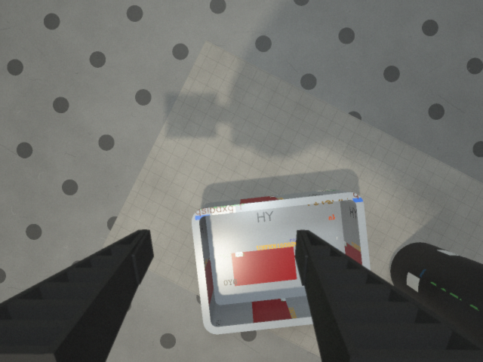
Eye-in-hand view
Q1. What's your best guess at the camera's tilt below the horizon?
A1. Roughly 88 deg

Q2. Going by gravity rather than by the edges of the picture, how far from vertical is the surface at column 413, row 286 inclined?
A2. Roughly 0 deg

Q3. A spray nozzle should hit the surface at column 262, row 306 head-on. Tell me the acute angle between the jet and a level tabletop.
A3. Roughly 0 deg

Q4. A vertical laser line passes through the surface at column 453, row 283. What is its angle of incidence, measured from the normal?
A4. Roughly 90 deg

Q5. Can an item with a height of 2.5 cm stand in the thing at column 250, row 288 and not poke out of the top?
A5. Yes

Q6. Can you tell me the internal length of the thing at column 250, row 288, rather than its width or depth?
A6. Roughly 12.3 cm

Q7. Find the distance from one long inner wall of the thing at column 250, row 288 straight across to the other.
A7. Roughly 8.8 cm

